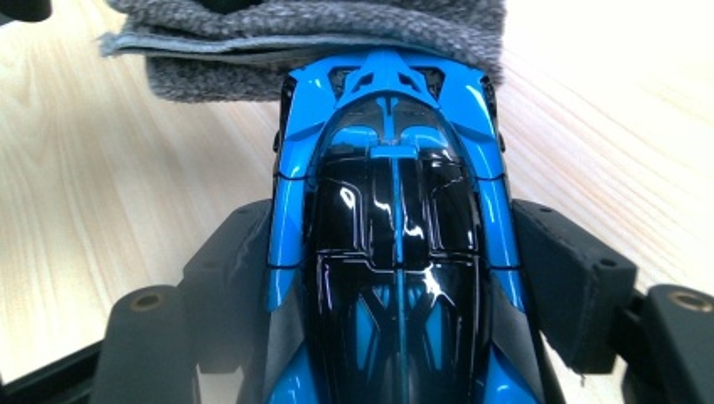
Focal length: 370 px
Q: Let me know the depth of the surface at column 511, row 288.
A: It's about 0.078 metres away.
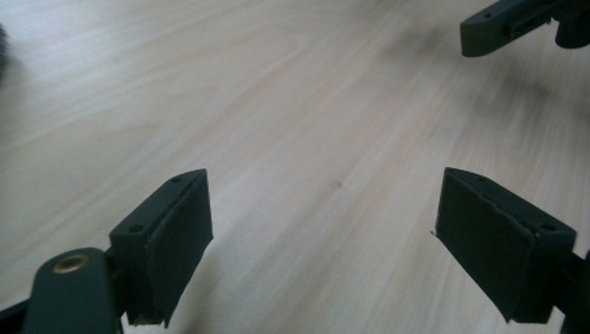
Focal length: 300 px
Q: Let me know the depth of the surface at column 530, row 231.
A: It's about 0.063 metres away.
